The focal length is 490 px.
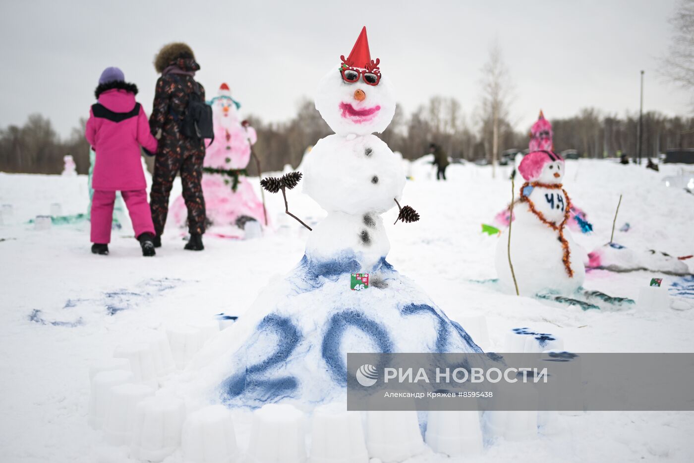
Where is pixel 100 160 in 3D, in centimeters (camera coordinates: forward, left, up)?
(524, 265, 77)

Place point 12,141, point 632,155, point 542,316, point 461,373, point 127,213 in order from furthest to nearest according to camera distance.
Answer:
point 632,155 > point 12,141 > point 127,213 > point 542,316 > point 461,373

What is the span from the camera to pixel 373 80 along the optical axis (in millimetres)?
2664

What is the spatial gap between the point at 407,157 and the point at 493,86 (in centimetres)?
1518

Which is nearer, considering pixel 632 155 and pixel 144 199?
pixel 144 199

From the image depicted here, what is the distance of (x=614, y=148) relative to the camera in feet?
162

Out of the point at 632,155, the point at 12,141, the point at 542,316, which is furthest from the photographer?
the point at 632,155

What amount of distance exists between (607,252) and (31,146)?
29.8 metres

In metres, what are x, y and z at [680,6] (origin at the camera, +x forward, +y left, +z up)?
(8.74, -6.00, 4.04)

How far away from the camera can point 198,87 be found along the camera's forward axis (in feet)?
20.2

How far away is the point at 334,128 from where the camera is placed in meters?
2.75

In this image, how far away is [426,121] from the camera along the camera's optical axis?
4703cm

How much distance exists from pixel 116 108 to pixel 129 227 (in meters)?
2.93

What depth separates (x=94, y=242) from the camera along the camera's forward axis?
541 centimetres

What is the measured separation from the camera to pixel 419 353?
7.56ft

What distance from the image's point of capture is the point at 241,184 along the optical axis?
7863 millimetres

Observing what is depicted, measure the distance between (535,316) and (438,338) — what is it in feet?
6.38

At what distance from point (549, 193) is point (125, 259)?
448cm

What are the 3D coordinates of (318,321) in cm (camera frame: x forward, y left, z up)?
(239, 14, -44)

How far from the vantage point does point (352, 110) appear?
2.66m

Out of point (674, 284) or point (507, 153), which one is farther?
point (507, 153)

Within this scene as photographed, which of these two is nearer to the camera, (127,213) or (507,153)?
(127,213)

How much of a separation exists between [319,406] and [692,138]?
52590mm
